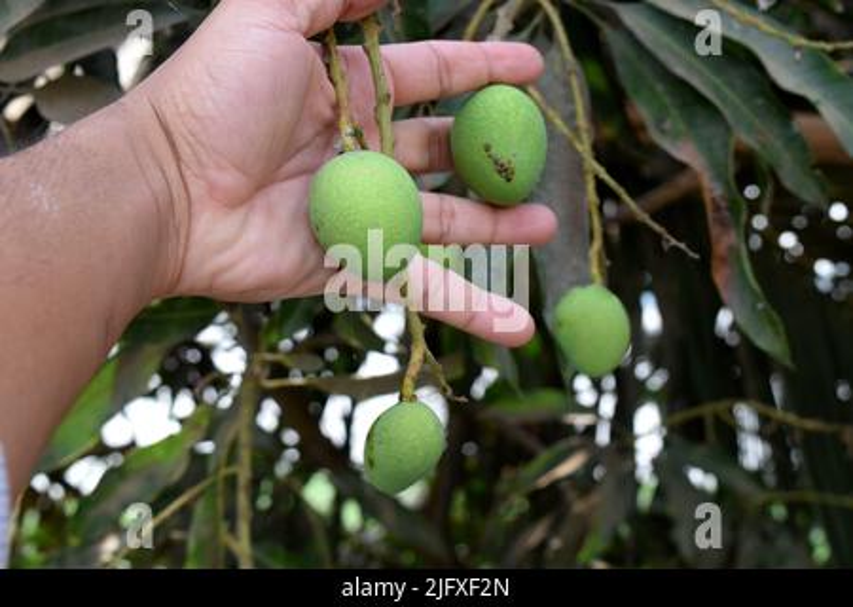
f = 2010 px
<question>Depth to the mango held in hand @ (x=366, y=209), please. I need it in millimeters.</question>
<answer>595 millimeters from the camera.</answer>
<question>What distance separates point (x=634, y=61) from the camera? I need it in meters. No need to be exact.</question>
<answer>About 0.82 meters.</answer>
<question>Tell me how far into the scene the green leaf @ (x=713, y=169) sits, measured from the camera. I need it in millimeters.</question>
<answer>Depth: 780 millimeters.</answer>
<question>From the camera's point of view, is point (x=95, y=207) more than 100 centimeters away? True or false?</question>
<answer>false</answer>
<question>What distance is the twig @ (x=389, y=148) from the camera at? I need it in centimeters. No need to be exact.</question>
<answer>Estimated at 62 centimeters.</answer>
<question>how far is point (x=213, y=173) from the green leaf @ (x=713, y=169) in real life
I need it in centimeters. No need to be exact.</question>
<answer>It's about 20 centimeters.</answer>
